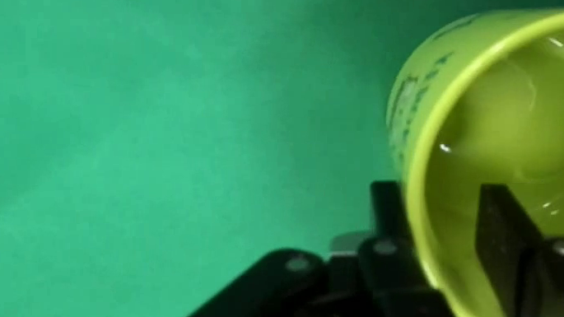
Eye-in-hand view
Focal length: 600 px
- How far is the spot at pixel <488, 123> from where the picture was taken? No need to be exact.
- 22 cm
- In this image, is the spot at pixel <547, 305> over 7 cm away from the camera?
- yes
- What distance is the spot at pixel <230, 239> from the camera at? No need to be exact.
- 25 cm
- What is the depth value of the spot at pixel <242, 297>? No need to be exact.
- 11 cm
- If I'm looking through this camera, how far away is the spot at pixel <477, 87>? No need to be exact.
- 22 cm
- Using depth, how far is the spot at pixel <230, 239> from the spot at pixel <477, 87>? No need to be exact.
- 12 cm
